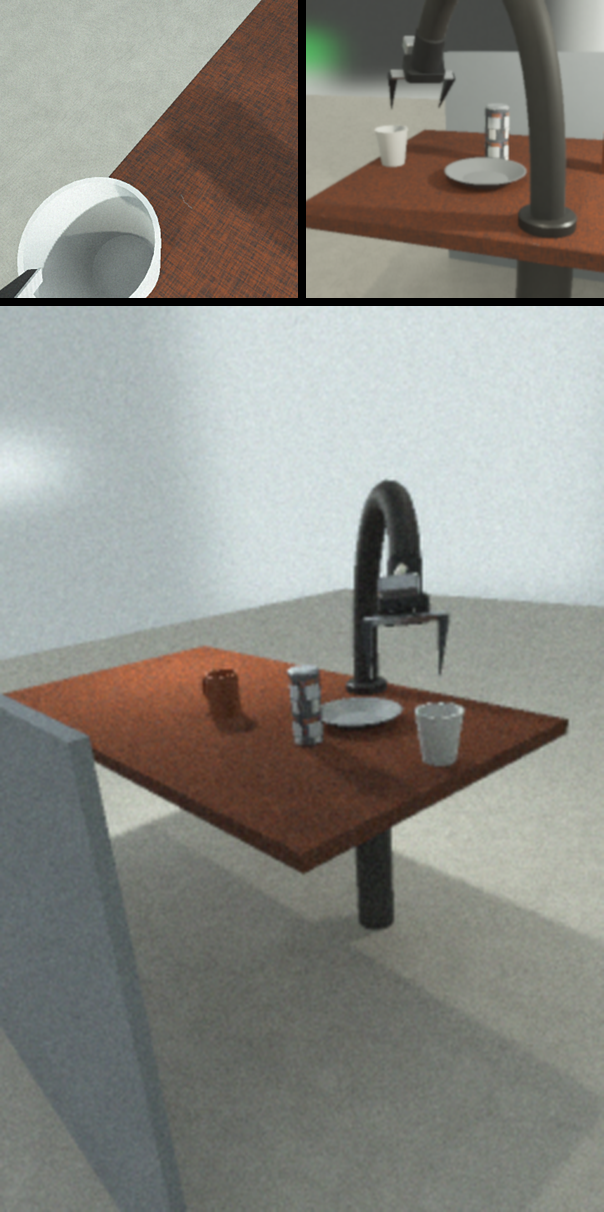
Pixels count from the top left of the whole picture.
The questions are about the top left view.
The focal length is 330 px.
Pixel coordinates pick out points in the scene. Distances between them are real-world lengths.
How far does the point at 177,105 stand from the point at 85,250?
14.9 centimetres

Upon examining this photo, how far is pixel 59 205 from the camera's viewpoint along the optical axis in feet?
0.650

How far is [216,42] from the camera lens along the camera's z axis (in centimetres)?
113.9

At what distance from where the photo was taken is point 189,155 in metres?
0.283

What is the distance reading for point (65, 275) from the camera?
21.2 centimetres

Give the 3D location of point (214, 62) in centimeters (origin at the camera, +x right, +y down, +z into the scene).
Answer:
(6.5, -8.6, 32.6)

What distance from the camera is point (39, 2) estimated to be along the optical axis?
1371 mm

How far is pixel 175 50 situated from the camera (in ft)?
3.766

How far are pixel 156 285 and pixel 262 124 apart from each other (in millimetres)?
158

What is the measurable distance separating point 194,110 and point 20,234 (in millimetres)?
774

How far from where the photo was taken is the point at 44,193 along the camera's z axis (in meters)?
0.970

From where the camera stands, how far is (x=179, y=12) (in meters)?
1.233

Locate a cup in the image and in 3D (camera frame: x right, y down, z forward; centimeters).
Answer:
(93,242), at (-3.9, 6.6, 24.3)

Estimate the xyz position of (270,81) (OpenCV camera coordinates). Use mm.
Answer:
(114, -64, 306)

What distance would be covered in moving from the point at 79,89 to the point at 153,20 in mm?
382
